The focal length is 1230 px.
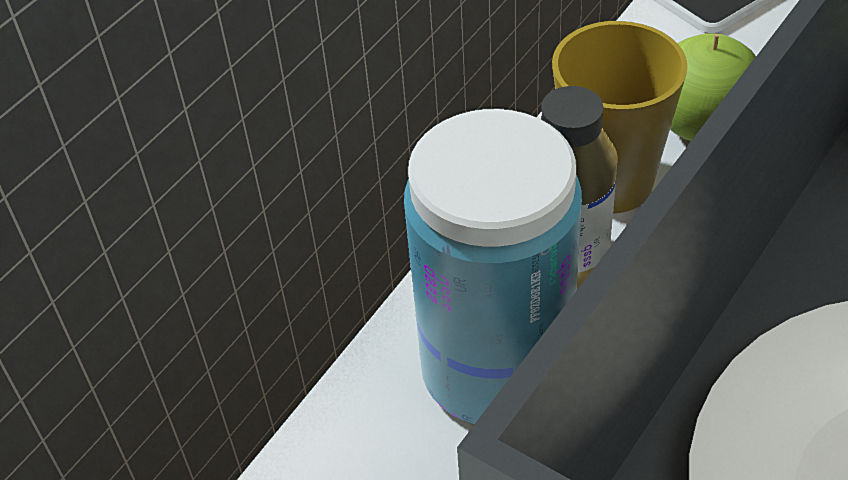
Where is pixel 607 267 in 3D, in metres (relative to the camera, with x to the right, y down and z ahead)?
(0.068, 0.010, 0.457)

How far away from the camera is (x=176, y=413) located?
1.148 meters

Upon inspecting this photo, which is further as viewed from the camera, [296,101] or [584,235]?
[296,101]

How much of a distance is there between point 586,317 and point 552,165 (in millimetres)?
97

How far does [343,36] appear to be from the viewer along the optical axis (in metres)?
1.144

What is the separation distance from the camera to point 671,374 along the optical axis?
0.603 m

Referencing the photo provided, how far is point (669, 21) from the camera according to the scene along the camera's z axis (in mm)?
812

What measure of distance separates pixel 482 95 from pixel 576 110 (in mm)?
879

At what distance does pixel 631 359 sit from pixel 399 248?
0.919m

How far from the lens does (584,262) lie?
0.651 meters

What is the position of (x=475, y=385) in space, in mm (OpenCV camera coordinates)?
(24, 69, 582)

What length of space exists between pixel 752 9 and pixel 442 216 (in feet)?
1.295

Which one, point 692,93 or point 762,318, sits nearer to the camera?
point 762,318

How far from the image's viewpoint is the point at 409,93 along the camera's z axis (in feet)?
4.274

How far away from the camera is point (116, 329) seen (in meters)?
1.015

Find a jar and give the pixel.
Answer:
(488, 249)

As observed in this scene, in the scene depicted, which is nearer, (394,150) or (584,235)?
(584,235)

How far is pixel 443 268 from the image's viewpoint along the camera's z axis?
0.525 metres
